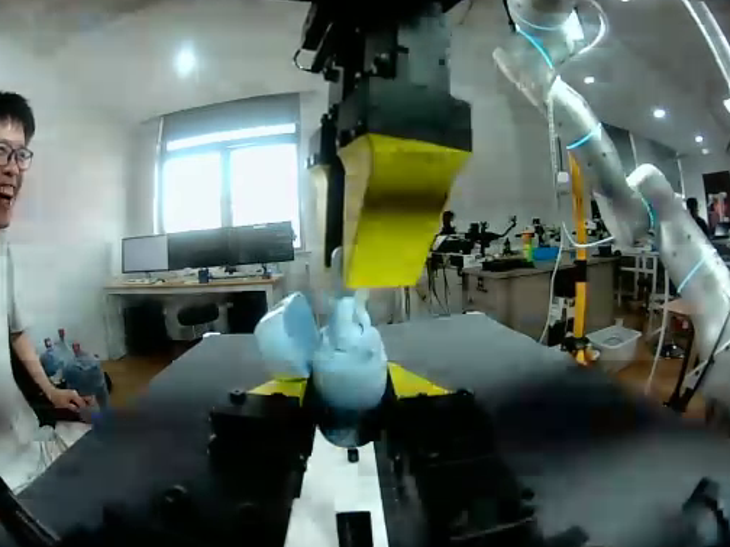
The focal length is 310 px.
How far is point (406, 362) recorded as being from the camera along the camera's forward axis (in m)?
0.483

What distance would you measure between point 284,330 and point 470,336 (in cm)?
55.0

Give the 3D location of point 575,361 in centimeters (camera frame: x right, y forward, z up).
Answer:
(32.7, 37.6, -14.1)

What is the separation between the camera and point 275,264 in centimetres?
243.1

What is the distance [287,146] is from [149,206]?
158.3 cm

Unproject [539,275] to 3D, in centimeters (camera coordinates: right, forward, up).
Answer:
(95.5, 147.5, -2.7)

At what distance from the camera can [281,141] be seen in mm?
2651

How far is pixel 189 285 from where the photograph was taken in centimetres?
198.6

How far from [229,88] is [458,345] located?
2.933 metres

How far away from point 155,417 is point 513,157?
329.8cm

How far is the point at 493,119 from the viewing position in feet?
8.660

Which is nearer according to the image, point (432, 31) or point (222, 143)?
point (432, 31)

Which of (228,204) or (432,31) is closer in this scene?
(432,31)

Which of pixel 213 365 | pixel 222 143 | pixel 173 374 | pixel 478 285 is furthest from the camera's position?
pixel 222 143

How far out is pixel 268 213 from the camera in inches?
107.35

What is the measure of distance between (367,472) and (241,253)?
7.697 feet

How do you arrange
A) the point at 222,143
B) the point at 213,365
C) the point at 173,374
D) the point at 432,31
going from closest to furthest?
the point at 432,31
the point at 173,374
the point at 213,365
the point at 222,143

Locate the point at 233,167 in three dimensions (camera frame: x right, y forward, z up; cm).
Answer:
(-128.1, 265.9, 103.3)

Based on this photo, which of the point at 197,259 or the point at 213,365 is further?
the point at 197,259

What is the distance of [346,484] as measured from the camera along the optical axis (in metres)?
0.208

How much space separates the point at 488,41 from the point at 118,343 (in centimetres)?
489.9

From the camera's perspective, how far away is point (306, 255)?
2.590 meters

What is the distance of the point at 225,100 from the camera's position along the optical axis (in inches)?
92.48
